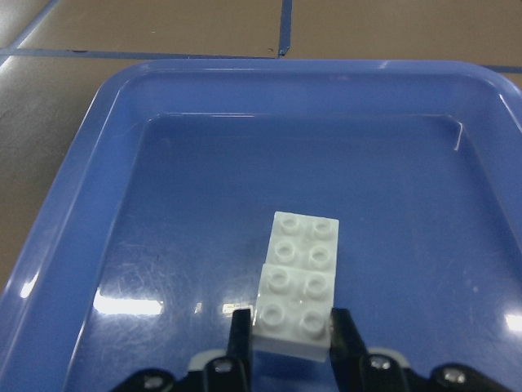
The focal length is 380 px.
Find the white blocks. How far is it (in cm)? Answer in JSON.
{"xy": [298, 277], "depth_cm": 16.5}
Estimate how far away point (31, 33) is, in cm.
35.2
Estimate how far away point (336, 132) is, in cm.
25.9
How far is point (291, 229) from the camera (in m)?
0.184
